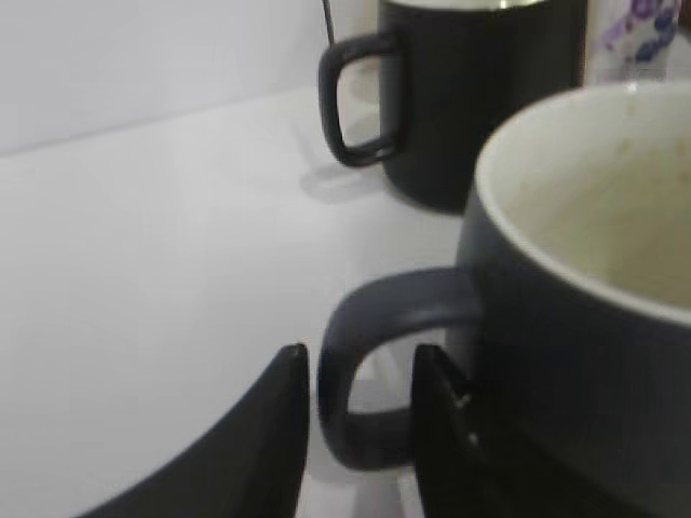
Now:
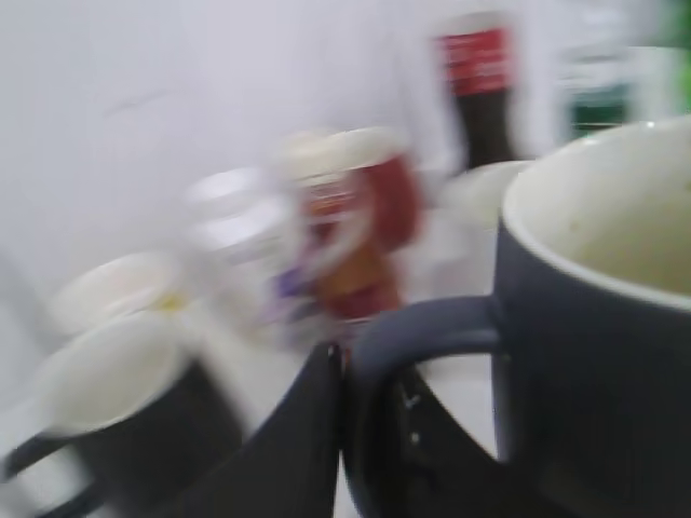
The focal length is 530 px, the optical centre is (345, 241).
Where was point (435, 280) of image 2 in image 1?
out of view
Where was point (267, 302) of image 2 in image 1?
[618, 18]
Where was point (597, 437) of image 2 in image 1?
on the gripper
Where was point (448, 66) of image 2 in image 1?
out of view
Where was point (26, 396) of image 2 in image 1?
[291, 88]
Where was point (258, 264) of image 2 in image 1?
out of view
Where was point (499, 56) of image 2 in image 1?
out of view
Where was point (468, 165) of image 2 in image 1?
out of view
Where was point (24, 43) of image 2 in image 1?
out of view
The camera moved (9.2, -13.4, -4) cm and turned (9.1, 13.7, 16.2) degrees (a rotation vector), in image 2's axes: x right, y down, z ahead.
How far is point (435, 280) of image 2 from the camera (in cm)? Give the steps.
In image 1: out of view, so can't triangulate
Depth by eye ≈ 40.3 cm
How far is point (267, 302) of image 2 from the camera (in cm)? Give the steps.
In image 1: (618, 18)
Lens distortion: small
Without the rotation = (618, 18) rotated by (-9.1, -13.7, -16.2) degrees = (413, 82)
Parallax in y = 82 − 302 = -220 px
Pixels from centre = 82 − 241 = -159 px
Depth = (focal length × move down − pixels from centre × move ahead) / parallax = (530 × (-13.4) − (-159) × (-4)) / (-220) = (-7102 − 636) / (-220) = -7738 / (-220) = 35.2 cm
